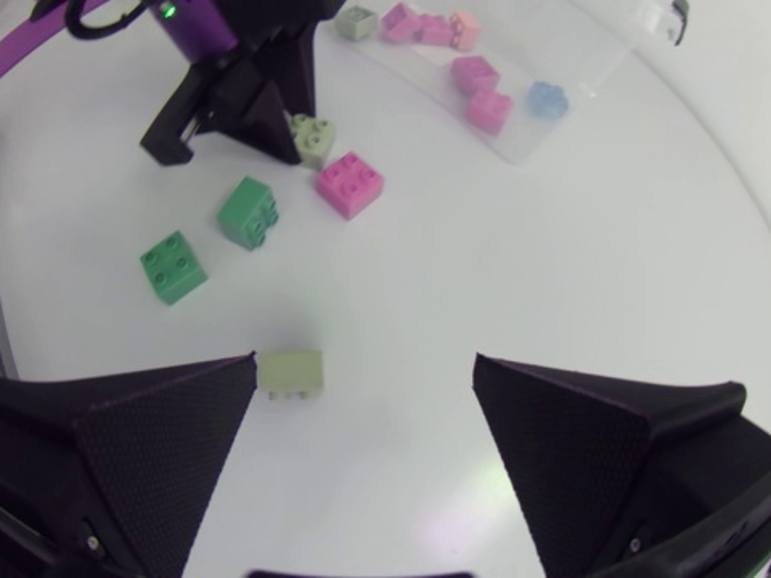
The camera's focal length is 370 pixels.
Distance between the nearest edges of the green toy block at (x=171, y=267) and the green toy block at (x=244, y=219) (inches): 1
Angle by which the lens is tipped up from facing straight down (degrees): 20
